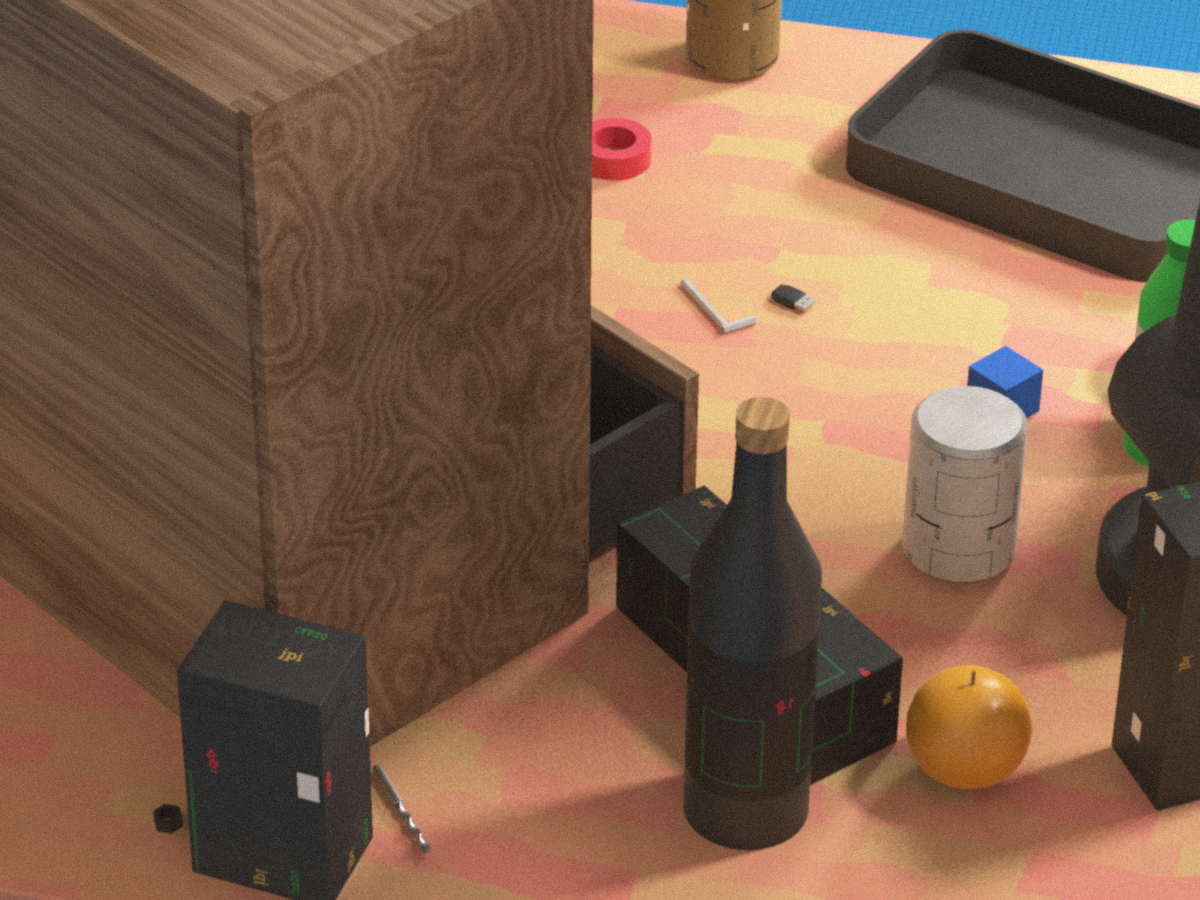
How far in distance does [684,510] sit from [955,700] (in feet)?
0.77

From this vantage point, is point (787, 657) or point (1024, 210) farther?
point (1024, 210)

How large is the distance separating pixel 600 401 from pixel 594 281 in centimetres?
23.0

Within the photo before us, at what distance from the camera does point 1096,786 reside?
2.40m

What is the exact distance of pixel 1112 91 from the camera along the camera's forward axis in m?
2.95

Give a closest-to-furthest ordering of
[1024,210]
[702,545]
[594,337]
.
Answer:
[702,545] < [594,337] < [1024,210]

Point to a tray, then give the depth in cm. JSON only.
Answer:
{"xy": [1033, 150], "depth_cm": 292.9}

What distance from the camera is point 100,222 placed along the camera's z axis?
7.348 feet

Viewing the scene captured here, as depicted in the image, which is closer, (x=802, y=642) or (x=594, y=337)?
(x=802, y=642)

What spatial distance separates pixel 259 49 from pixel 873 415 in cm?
69.3

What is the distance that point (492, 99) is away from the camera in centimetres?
221.1

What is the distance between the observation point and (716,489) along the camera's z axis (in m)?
2.62

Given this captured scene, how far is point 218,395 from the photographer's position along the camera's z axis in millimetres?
2225

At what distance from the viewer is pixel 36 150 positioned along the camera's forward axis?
2.26 metres

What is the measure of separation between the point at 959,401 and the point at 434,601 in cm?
37.2

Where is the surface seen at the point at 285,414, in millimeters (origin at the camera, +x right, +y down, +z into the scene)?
(-176, -20, 2212)

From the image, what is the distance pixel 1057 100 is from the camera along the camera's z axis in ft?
9.78

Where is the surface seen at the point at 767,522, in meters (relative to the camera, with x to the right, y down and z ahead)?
(0.094, 0.041, 2.221)
